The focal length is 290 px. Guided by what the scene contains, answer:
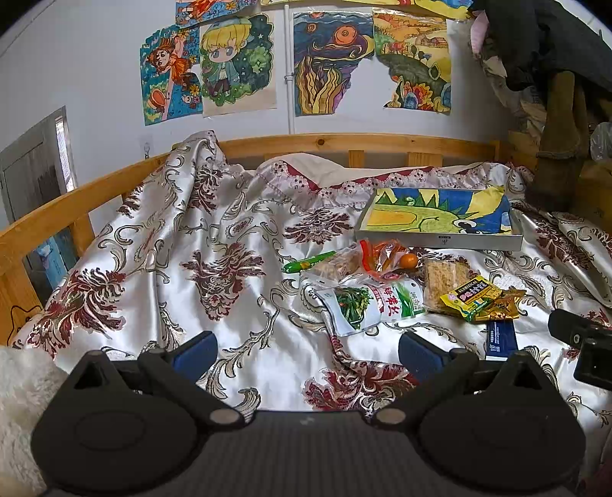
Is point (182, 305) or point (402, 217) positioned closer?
point (182, 305)

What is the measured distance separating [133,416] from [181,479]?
0.075 feet

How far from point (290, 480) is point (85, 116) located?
4.566 feet

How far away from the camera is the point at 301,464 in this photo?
0.04 m

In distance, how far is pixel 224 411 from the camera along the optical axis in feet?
0.20

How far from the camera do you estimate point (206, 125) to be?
84.3cm

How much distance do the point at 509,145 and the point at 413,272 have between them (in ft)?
2.36

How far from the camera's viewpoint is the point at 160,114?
0.82m

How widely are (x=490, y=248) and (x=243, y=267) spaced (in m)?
0.46

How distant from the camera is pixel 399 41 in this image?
2.204 feet

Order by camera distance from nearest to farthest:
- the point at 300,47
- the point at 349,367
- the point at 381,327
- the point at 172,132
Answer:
the point at 349,367 → the point at 381,327 → the point at 300,47 → the point at 172,132

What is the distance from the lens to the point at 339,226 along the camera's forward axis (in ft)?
2.06

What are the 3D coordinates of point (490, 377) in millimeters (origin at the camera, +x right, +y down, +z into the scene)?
(60, 37, 75)

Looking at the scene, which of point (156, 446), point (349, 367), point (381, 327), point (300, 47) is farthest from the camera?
point (300, 47)

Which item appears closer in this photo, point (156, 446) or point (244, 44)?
point (156, 446)

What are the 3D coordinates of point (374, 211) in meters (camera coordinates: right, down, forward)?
(0.168, -0.139, 0.705)

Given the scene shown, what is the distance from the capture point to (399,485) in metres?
0.04

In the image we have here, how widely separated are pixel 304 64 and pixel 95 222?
100.7 centimetres

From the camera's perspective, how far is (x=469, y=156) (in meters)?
0.79

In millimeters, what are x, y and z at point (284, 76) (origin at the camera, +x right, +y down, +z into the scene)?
(-80, -605, 760)

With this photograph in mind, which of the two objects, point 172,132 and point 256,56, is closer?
point 256,56

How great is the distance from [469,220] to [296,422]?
0.66 meters

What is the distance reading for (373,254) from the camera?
47.3 centimetres
